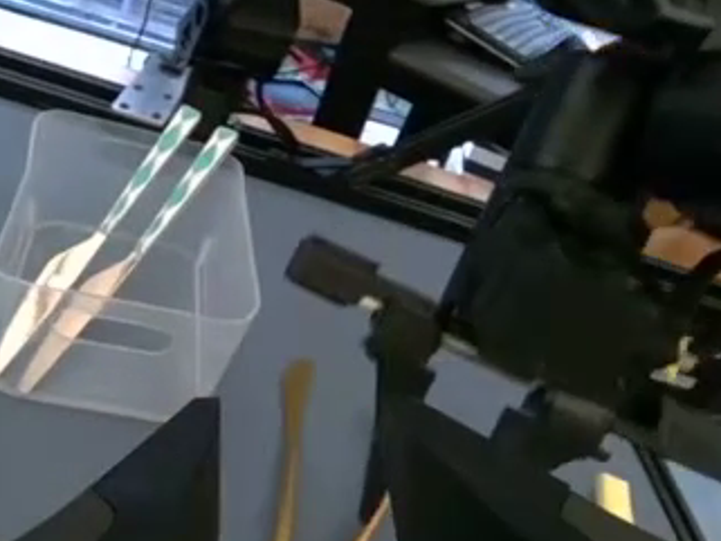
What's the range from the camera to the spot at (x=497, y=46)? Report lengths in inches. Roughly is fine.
About 43 in
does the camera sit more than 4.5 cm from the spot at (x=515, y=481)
Yes
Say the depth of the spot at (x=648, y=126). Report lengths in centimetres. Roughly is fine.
About 28 cm
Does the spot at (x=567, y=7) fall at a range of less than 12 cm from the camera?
No
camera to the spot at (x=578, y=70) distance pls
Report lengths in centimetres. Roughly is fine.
About 30 cm
